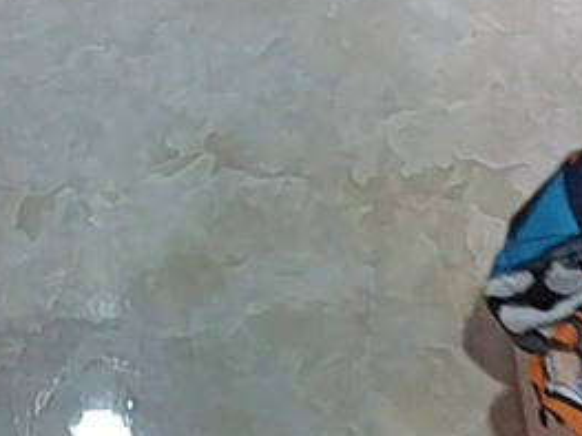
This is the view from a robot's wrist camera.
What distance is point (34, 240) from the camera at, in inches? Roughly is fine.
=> 12 in.
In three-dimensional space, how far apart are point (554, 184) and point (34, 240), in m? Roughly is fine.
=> 0.20 m.
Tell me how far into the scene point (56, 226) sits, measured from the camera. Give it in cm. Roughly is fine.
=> 30 cm.
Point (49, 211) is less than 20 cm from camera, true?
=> Nope.
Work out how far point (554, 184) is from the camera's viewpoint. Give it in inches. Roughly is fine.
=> 8 in.
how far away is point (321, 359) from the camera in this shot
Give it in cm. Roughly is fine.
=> 30 cm.
